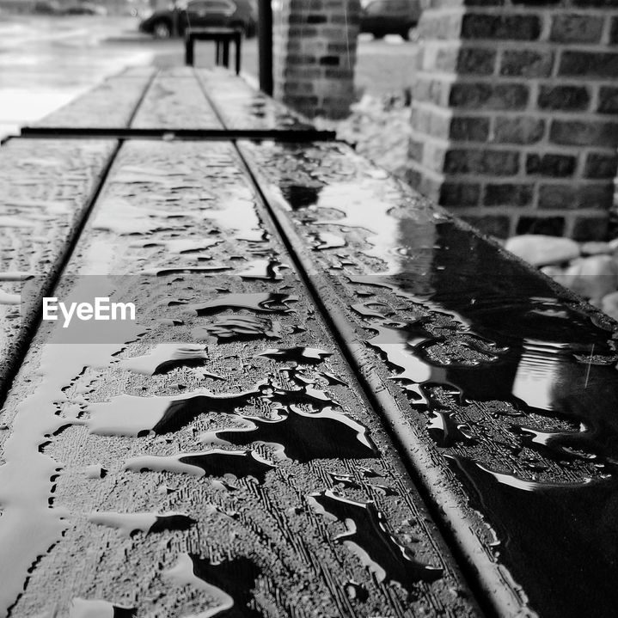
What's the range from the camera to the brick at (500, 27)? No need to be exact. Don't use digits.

eight feet

